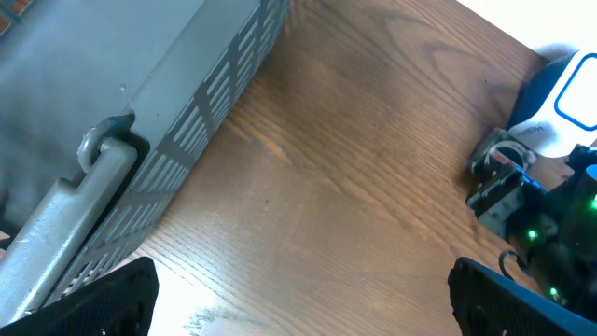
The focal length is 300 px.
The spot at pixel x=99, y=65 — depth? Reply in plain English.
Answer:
From the lens, the spot at pixel x=99, y=65 is about 35.7 cm away.
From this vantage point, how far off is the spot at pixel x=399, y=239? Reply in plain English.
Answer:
The photo places the spot at pixel x=399, y=239 at a depth of 39.9 cm.
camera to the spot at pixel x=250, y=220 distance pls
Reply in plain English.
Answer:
In camera coordinates, the spot at pixel x=250, y=220 has a depth of 37.1 cm.
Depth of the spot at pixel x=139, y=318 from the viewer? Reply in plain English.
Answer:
Measured from the camera, the spot at pixel x=139, y=318 is 9.0 cm away.
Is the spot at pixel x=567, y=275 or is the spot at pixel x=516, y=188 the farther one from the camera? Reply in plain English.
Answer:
Between the spot at pixel x=567, y=275 and the spot at pixel x=516, y=188, the greater distance from the camera belongs to the spot at pixel x=516, y=188.
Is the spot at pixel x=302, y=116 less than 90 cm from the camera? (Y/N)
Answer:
Y.
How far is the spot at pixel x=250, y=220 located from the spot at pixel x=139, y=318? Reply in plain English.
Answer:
Going straight from the spot at pixel x=250, y=220 to the spot at pixel x=139, y=318 covers 28.2 cm.
